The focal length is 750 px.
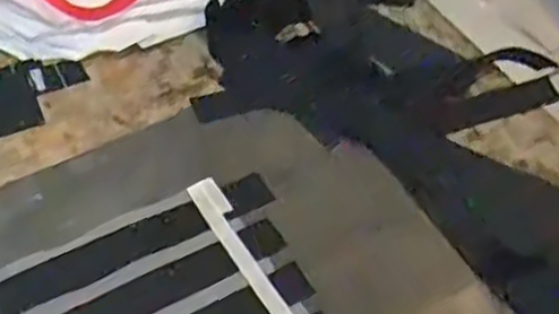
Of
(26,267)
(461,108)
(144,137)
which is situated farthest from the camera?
(461,108)

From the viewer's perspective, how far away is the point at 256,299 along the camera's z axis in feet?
1.55

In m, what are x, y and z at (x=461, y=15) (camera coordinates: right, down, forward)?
(0.307, -0.245, 1.345)

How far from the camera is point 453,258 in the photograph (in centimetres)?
50.7

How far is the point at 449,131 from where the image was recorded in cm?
58.8

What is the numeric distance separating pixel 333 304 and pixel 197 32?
247 mm

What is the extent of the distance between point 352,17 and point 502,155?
6.26 inches

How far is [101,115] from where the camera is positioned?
0.54m

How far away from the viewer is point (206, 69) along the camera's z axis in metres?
0.59

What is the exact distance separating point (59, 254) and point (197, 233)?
3.60 inches

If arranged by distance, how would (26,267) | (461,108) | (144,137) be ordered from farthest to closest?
1. (461,108)
2. (144,137)
3. (26,267)

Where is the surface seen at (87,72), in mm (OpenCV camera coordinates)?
(-147, -65, 562)

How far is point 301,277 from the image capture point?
48.3 centimetres

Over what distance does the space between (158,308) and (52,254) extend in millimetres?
76

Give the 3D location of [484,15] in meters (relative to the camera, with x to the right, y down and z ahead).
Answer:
(0.345, -0.243, 1.341)

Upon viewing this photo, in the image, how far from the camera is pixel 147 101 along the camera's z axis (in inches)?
21.91

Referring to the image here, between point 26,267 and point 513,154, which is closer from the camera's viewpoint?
point 26,267

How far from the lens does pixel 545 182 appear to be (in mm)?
554

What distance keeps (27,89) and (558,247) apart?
0.38m

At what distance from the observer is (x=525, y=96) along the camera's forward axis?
0.61 m

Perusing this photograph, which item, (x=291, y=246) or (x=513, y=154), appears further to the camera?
(x=513, y=154)

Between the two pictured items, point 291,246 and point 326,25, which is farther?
point 326,25

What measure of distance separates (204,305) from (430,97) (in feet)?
0.81
